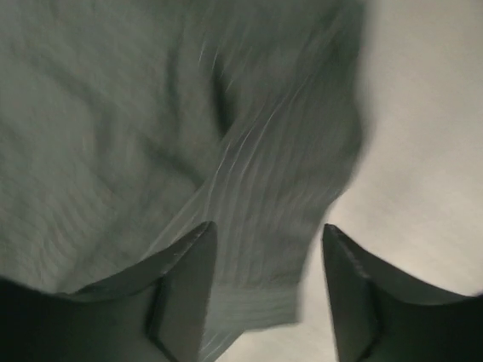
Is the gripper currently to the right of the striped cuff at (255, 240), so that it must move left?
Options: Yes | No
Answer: Yes
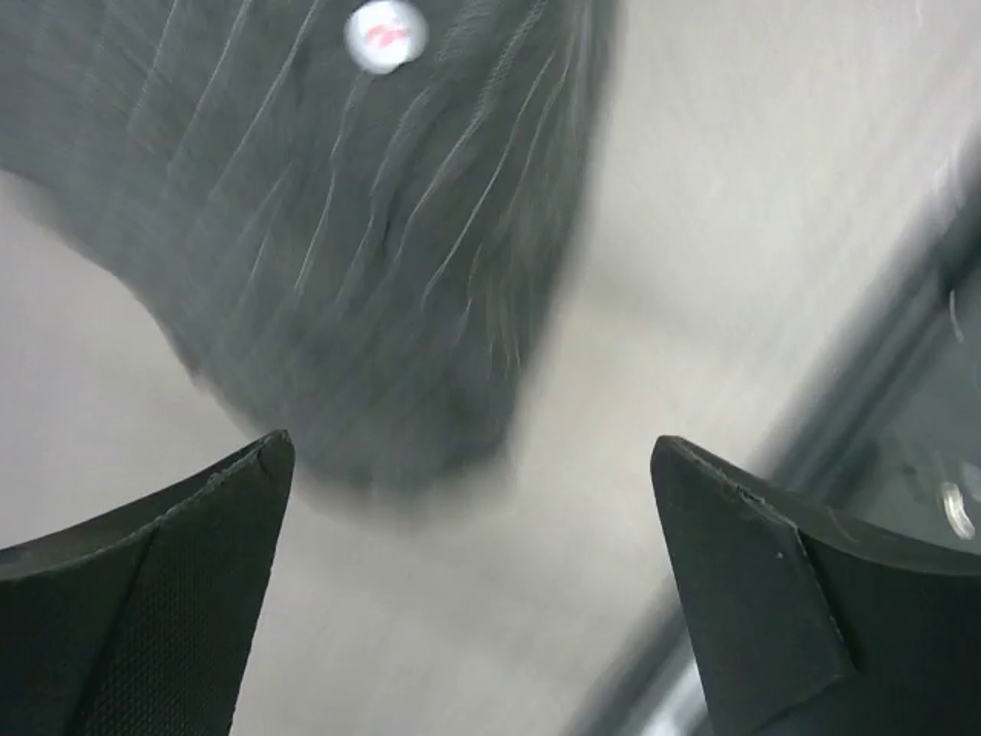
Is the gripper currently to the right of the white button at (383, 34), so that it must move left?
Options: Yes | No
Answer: Yes
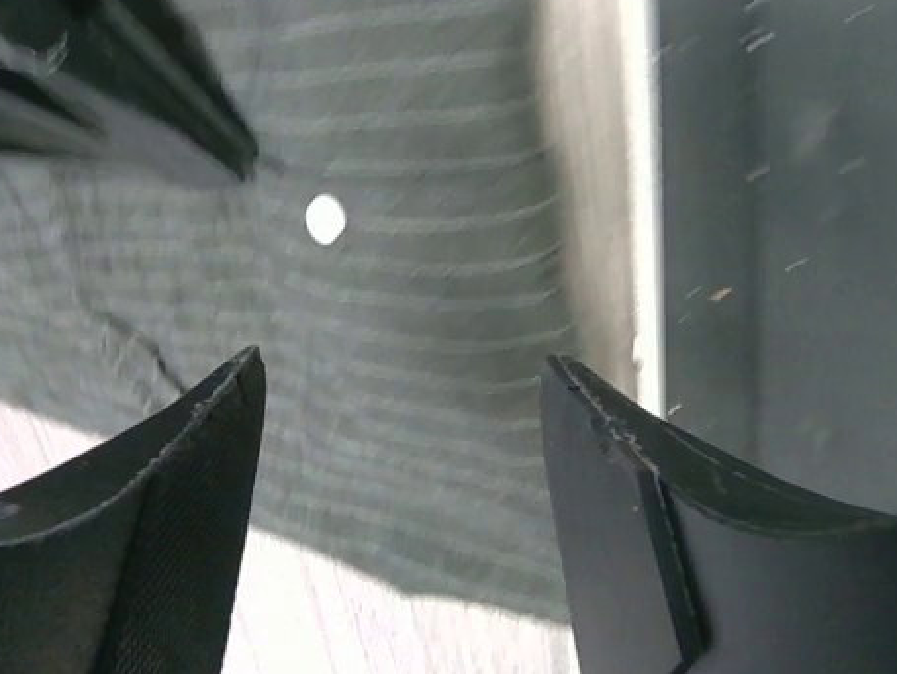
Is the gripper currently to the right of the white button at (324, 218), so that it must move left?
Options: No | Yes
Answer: Yes
